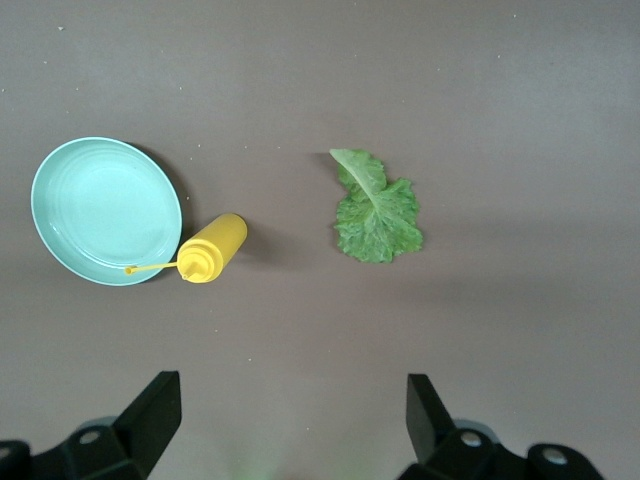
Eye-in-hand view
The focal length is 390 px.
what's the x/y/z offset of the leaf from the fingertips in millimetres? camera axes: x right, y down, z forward (82, -76, 349)
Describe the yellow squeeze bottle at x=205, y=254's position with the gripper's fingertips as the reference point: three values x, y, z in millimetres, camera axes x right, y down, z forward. (-106, -47, 223)
